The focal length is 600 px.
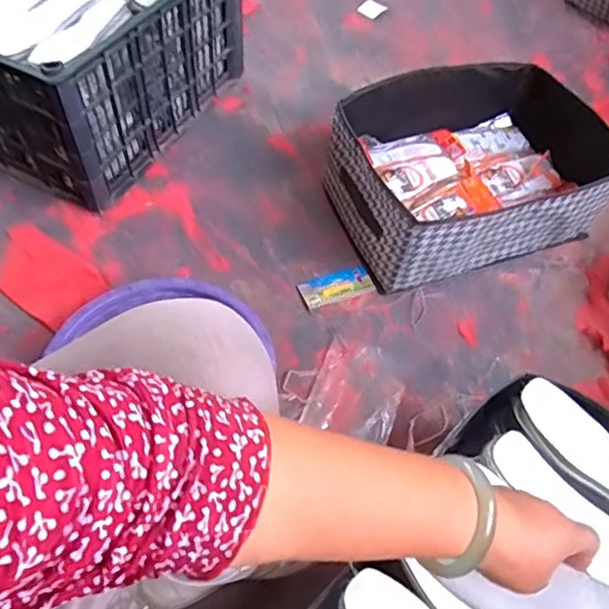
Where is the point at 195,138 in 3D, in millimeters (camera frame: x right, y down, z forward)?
(-213, -326, 1190)

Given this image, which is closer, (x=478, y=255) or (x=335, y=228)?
(x=478, y=255)

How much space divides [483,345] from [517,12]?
1012 millimetres

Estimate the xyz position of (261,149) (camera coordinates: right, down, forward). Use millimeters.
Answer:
(-84, -308, 1194)

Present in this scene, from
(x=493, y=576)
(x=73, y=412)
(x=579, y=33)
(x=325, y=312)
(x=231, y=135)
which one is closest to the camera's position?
(x=73, y=412)

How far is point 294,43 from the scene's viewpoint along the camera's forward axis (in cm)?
148.5

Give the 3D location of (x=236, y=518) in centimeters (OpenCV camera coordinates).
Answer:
(-3.4, 10.8, 30.3)

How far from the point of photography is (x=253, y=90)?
1259 millimetres

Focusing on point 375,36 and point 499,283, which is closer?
point 499,283

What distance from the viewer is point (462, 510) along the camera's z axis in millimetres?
360

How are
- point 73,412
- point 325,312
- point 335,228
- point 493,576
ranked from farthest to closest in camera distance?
point 335,228 → point 325,312 → point 493,576 → point 73,412

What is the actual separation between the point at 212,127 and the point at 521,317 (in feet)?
2.311

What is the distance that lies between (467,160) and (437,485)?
0.866 metres

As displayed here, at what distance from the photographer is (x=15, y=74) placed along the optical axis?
0.901 m

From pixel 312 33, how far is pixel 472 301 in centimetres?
87.8

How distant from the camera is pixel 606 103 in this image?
4.362 feet

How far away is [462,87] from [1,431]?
3.435 feet

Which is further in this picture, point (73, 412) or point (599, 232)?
point (599, 232)

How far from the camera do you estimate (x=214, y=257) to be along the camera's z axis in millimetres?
1029

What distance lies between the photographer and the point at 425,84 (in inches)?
41.05

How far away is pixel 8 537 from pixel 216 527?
0.351 ft

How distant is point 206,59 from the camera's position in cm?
115.6

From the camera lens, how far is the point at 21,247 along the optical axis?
40.20 inches
